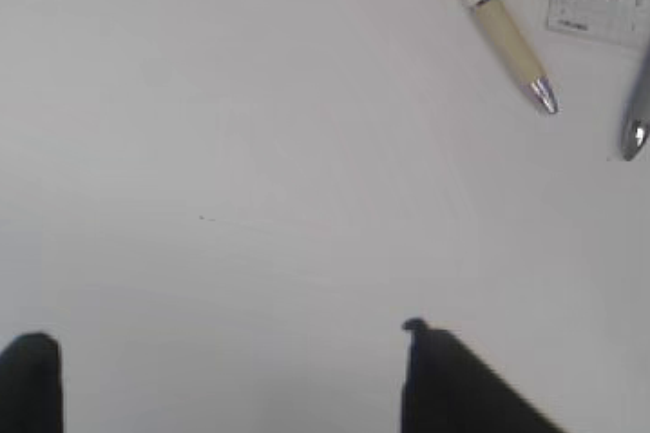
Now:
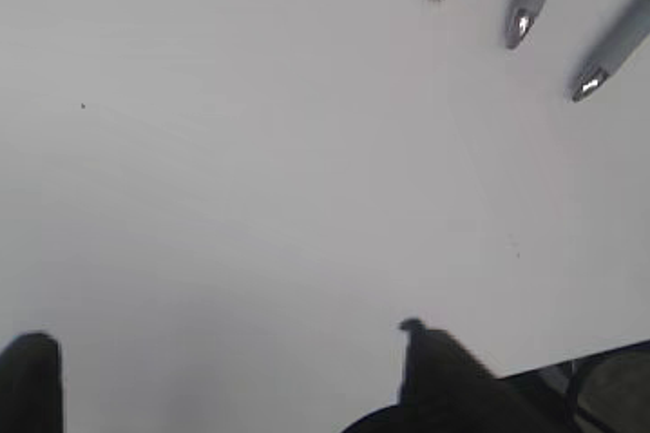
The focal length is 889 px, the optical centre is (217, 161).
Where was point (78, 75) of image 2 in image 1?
[197, 188]
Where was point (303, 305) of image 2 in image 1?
hidden
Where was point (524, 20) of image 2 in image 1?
[640, 131]
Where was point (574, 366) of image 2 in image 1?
out of view
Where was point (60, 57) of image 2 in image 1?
[181, 171]
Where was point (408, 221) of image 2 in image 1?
[525, 334]
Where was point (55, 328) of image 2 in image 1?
out of view
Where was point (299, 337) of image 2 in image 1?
out of view
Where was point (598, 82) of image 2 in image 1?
out of view
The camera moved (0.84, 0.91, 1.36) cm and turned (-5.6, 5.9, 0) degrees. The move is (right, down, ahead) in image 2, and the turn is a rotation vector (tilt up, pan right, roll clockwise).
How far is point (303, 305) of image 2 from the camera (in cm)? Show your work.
Match in image 1: hidden, so can't triangulate
Estimated depth ≈ 36.3 cm
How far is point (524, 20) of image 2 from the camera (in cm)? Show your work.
Match in image 1: (640, 131)
Lens distortion: small
With the camera's turn undone = (640, 131) rotated by (5.6, -5.9, 0) degrees = (535, 46)
Parallax in y = 46 - 20 = 26 px
Pixels from centre = 46 - 161 = -115 px
Depth = (focal length × move down - pixels from centre × move ahead) / parallax = (889 × 0.91 - (-115) × 1.36) / 26 = (808.99 - (-156.4)) / 26 = 965.39 / 26 = 37.1 cm
